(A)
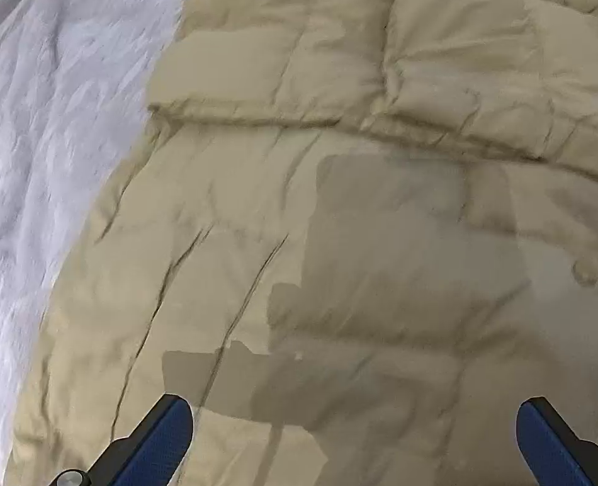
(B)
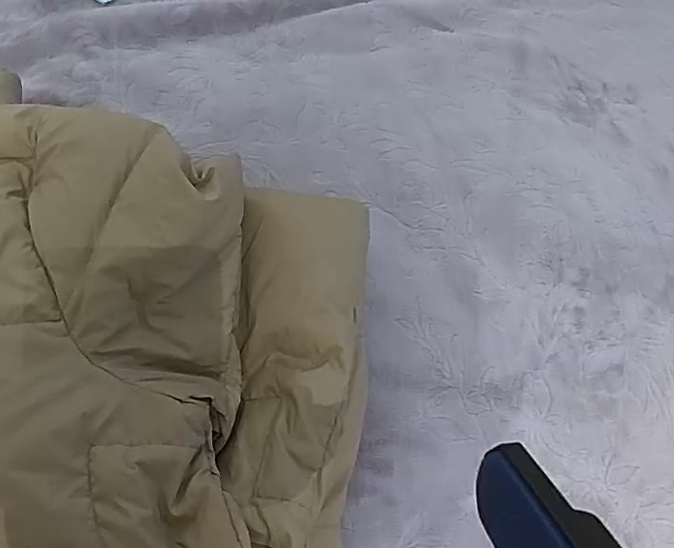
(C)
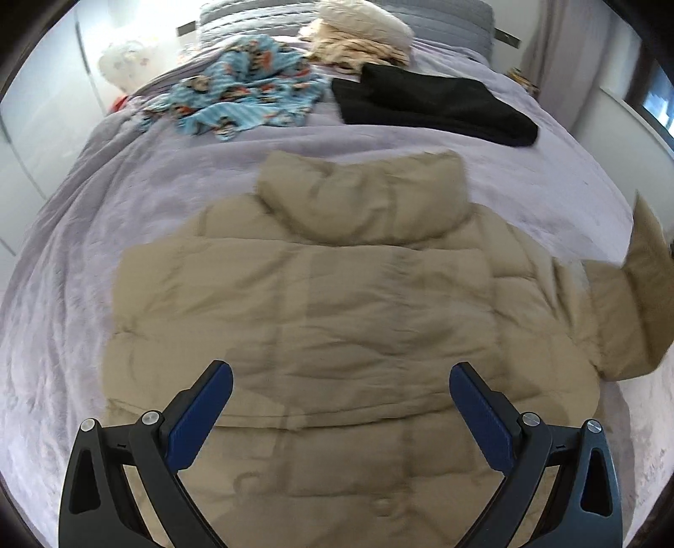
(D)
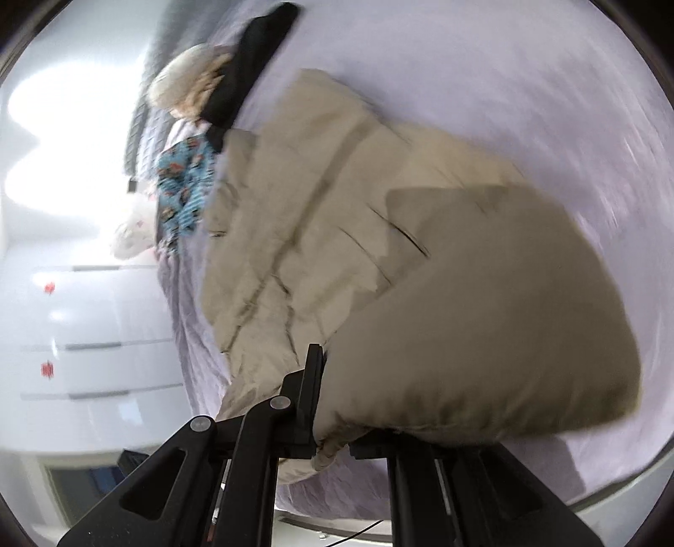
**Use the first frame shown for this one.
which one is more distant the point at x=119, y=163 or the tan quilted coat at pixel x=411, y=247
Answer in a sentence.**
For the point at x=119, y=163 versus the tan quilted coat at pixel x=411, y=247, the deeper object is the point at x=119, y=163.

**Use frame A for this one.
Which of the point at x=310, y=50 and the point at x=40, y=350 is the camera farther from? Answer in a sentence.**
Ranking the point at x=310, y=50 and the point at x=40, y=350 by depth, the farther comes out as the point at x=310, y=50.

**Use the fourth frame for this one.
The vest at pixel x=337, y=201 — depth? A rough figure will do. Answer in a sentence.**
The distance between the lens and the vest at pixel x=337, y=201 is 25 centimeters.

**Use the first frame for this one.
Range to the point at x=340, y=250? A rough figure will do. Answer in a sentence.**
From the lens, the point at x=340, y=250 is about 18 centimeters away.

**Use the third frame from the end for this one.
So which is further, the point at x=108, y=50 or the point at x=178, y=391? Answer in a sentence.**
Of the point at x=108, y=50 and the point at x=178, y=391, the more distant from the viewpoint is the point at x=108, y=50.

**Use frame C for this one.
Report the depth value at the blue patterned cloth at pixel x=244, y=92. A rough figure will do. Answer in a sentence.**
The distance from the camera to the blue patterned cloth at pixel x=244, y=92 is 42 centimeters.

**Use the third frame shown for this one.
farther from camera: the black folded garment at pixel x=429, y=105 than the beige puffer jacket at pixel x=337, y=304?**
yes

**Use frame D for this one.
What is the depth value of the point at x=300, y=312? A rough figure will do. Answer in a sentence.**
Relative to the camera, the point at x=300, y=312 sits at a depth of 30 centimeters.

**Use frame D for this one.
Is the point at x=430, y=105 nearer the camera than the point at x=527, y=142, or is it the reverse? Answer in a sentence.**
Weighing the point at x=430, y=105 against the point at x=527, y=142 for camera distance, the nearer is the point at x=527, y=142.

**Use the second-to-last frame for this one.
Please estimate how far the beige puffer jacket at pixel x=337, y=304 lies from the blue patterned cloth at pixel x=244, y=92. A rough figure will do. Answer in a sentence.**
The straight-line distance between the beige puffer jacket at pixel x=337, y=304 and the blue patterned cloth at pixel x=244, y=92 is 53 centimeters.

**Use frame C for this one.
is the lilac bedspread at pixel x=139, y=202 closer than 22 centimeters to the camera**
no

